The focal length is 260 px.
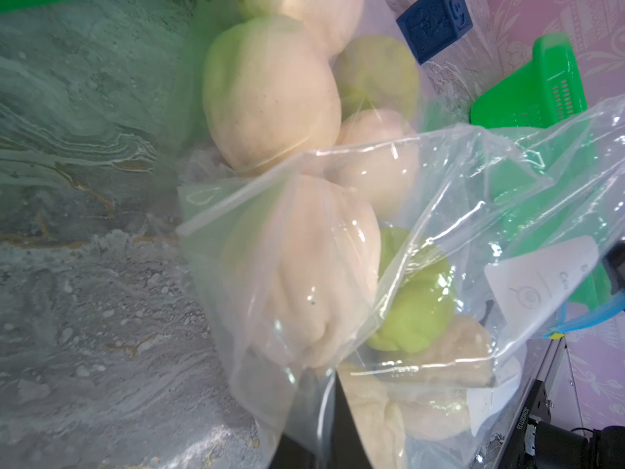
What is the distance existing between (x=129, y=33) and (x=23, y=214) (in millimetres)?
100

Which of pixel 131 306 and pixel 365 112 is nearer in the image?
pixel 131 306

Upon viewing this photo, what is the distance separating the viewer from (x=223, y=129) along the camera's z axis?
0.404 ft

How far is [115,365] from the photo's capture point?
0.419 feet

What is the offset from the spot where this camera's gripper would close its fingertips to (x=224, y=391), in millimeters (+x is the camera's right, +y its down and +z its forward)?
(-54, 36, 58)

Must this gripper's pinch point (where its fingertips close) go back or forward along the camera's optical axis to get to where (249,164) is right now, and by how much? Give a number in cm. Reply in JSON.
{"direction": "forward", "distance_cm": 3.2}

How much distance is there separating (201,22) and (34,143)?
0.112m

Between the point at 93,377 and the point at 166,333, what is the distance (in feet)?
0.103

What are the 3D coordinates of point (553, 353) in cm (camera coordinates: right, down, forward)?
(49.1, 22.8, 52.4)

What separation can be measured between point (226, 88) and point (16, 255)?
10.9 cm

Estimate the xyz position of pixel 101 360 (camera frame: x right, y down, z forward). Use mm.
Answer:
(-97, 54, 125)

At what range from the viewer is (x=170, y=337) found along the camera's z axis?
0.141 meters

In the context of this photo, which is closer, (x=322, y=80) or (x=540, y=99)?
(x=322, y=80)

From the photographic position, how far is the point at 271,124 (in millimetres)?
116

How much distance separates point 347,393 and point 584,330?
2.386 ft

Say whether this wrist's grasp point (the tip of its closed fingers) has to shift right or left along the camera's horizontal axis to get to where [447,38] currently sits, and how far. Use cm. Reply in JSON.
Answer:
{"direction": "right", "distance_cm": 14.3}

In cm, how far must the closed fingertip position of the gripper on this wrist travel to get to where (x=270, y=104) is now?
10.6

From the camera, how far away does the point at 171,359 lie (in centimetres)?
14.1

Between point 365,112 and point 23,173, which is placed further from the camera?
point 365,112

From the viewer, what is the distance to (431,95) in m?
0.325

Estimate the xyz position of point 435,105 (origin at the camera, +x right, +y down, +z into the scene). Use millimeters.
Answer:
(158, -155, 329)

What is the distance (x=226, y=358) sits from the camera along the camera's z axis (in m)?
0.152

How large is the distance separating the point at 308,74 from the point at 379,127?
0.167 ft

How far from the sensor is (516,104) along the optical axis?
31.8cm

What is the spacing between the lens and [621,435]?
1.042 feet
